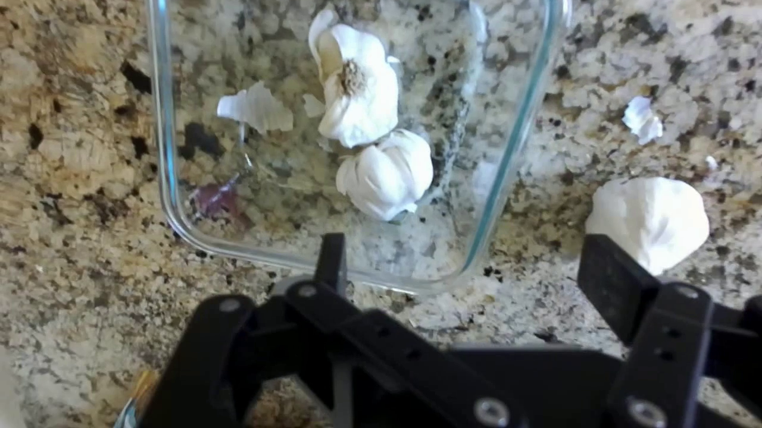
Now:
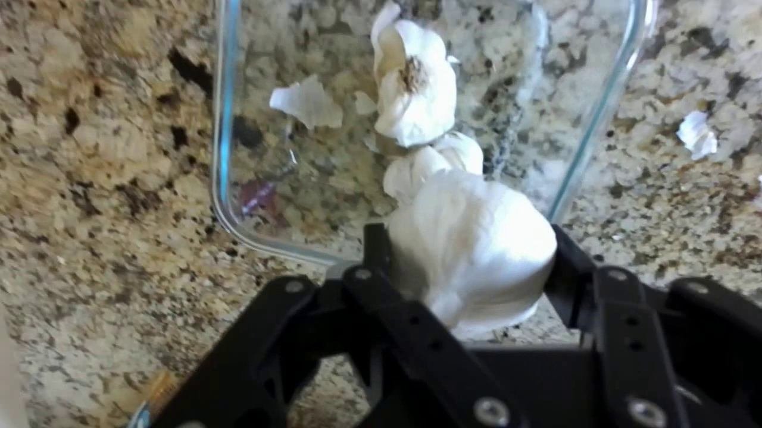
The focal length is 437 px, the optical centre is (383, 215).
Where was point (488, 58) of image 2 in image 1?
[431, 55]
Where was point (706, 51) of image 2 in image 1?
[645, 37]
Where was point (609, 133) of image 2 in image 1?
[556, 122]
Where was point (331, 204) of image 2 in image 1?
[291, 204]
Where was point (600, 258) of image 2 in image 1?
[557, 244]
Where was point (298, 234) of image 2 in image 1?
[263, 233]
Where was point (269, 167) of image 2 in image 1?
[228, 171]
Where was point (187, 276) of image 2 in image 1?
[160, 278]
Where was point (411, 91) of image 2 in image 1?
[348, 94]
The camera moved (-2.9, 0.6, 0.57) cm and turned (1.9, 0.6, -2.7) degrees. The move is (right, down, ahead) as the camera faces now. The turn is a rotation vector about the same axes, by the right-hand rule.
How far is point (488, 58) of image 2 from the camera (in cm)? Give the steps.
Match in image 1: (431, 55)
Lens distortion: small
With the camera's turn undone = (431, 55) rotated by (-1.9, -0.6, 2.7) degrees = (433, 74)
Disparity in x = 433 - 488 = -55 px
Pixels from centre = 433 - 383 = 50 px
Depth = (focal length * move right - pixels from centre * move ahead) / disparity = (437 * (-2.9) - 50 * 0.57) / (-55) = (-1267.3 - 28.5) / (-55) = -1295.8 / (-55) = 23.6 cm
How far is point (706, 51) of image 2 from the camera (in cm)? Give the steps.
Match in image 1: (645, 37)
Lens distortion: small
With the camera's turn undone = (645, 37) rotated by (-1.9, -0.6, 2.7) degrees = (643, 67)
Disparity in x = 643 - 706 = -63 px
Pixels from centre = 643 - 383 = 260 px
Depth = (focal length * move right - pixels from centre * move ahead) / disparity = (437 * (-2.9) - 260 * 0.57) / (-63) = (-1267.3 - 148.2) / (-63) = -1415.5 / (-63) = 22.5 cm
